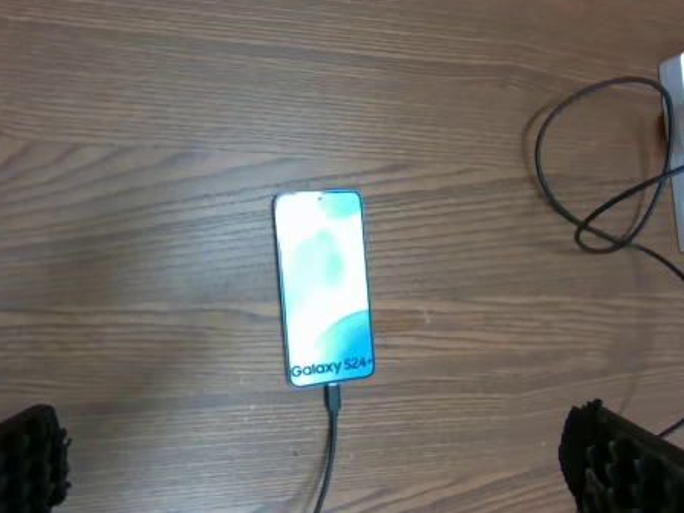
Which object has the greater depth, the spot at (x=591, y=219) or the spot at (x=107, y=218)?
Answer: the spot at (x=591, y=219)
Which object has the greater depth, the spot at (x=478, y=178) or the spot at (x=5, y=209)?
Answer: the spot at (x=478, y=178)
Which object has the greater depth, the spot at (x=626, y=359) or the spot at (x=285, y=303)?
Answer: the spot at (x=626, y=359)
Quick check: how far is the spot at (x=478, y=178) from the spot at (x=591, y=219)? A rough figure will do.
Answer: 5 inches
